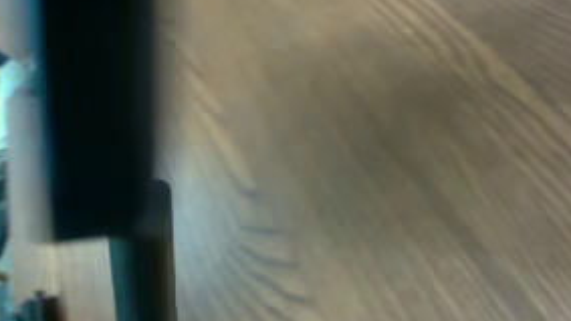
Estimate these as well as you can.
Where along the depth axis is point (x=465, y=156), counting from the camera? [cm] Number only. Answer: 37.2
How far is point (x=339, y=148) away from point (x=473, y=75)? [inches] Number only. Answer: 3.4
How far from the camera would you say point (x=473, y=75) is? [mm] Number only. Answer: 398
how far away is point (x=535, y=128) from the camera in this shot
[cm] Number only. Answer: 35.6
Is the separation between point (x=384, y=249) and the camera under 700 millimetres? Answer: yep
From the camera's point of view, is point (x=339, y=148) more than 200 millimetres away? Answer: yep
